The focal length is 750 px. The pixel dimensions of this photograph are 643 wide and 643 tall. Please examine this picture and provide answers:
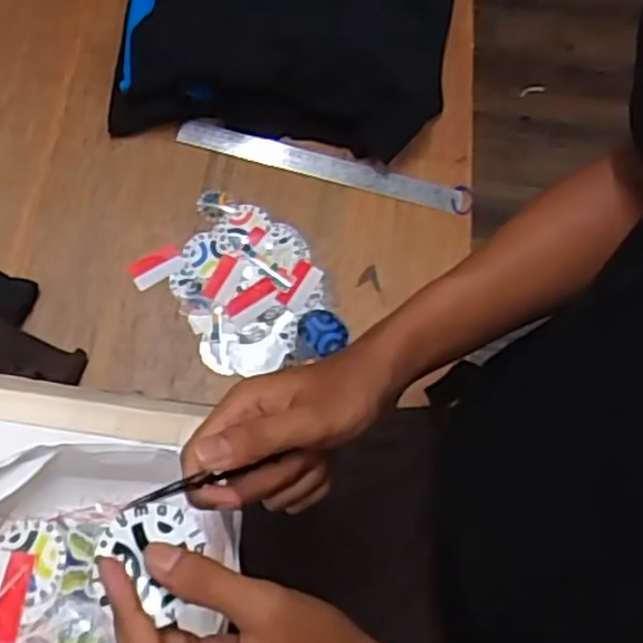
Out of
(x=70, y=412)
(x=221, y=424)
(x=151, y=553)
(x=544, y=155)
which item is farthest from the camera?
(x=544, y=155)

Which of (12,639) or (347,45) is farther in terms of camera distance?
(347,45)

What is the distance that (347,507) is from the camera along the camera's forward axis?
752mm

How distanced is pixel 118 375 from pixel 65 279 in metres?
0.117

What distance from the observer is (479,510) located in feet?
1.962

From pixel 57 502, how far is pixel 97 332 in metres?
0.245

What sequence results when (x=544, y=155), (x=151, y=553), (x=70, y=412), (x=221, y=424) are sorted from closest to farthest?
(x=151, y=553)
(x=221, y=424)
(x=70, y=412)
(x=544, y=155)

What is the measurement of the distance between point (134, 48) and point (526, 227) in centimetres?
51.3

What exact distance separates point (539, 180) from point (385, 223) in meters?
1.091

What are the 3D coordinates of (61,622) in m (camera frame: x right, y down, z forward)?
(-0.177, 0.201, 0.532)

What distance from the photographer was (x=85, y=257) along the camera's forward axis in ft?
2.556

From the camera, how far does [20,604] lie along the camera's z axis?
0.533m

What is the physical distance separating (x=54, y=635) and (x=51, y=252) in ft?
1.266

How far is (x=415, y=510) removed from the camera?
2.485 ft

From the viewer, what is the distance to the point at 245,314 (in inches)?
30.73

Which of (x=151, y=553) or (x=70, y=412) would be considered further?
(x=70, y=412)

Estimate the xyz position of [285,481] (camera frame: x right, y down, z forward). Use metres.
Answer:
(-0.021, 0.087, 0.434)

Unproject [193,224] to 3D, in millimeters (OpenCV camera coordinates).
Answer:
(-142, -109, 816)

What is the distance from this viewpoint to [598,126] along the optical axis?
1862mm

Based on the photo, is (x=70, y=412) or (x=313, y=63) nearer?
(x=70, y=412)

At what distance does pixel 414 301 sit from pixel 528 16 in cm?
167.7

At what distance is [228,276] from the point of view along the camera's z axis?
78.3 cm

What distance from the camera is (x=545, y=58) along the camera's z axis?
1.884 meters
